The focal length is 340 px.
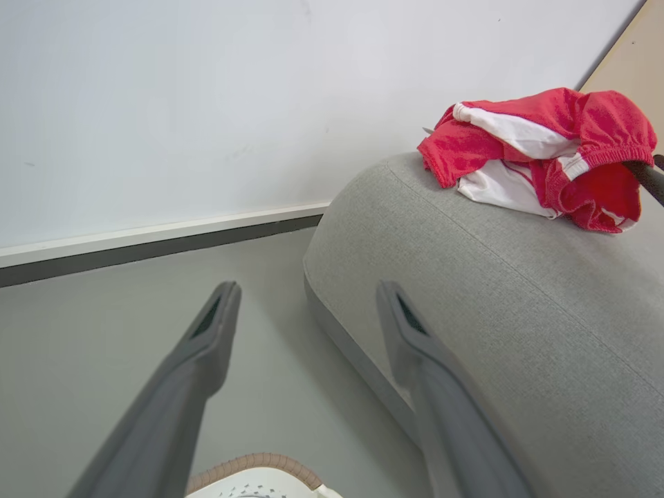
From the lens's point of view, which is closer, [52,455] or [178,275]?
[52,455]

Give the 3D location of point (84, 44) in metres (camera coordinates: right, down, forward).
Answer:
(-0.271, -0.226, 0.348)

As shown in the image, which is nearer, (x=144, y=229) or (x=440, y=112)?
(x=144, y=229)

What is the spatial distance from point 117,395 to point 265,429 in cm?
20.6

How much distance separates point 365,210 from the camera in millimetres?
466

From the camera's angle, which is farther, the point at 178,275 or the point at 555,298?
the point at 178,275

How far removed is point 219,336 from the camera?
87mm

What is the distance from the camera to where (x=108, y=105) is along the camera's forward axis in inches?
15.86

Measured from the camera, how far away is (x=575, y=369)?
0.33 meters

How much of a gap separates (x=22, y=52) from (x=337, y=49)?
17.30 inches

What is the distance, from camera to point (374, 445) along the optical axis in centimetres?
50.8

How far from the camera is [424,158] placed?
46.2cm

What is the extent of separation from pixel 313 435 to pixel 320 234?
0.30m

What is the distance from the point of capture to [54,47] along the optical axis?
1.087 feet

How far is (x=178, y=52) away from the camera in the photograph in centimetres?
41.9

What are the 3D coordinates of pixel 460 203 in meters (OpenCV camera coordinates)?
(0.155, -0.054, 0.425)

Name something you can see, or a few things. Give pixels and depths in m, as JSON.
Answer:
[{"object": "dark baseboard", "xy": [88, 259], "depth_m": 0.514}, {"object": "red clothing", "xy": [548, 153], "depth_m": 0.409}, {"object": "grey seat", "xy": [514, 310], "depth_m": 0.362}]

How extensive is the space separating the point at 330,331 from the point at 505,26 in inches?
32.52
